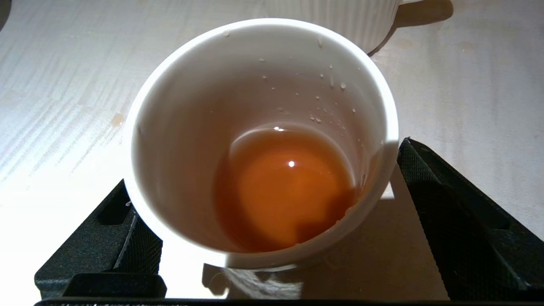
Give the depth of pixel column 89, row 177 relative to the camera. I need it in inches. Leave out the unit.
8.0
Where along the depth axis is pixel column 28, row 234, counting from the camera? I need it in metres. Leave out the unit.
0.192
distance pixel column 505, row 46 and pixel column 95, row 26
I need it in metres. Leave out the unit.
0.356
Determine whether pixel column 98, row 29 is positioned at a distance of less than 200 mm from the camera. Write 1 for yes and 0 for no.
0
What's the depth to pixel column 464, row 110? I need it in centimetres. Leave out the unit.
17.9
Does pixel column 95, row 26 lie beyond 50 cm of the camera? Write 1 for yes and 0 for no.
0
